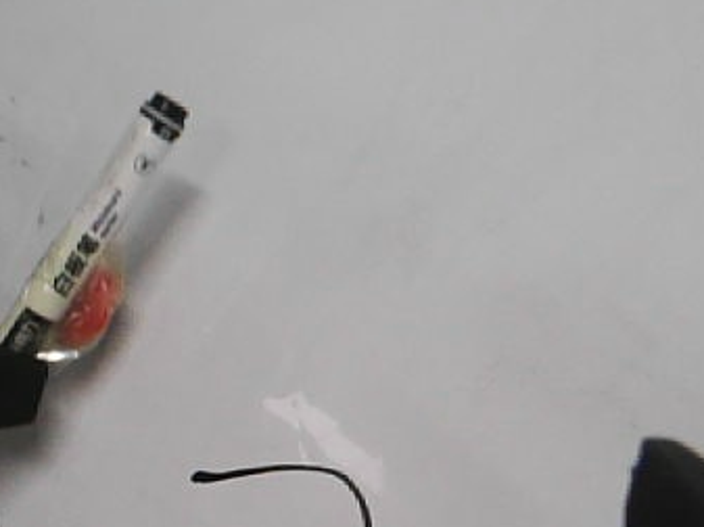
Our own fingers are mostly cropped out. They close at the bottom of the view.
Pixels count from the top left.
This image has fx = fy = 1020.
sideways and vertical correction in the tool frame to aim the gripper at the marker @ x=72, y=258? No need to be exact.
It's 8 cm left and 5 cm down in the gripper's frame.
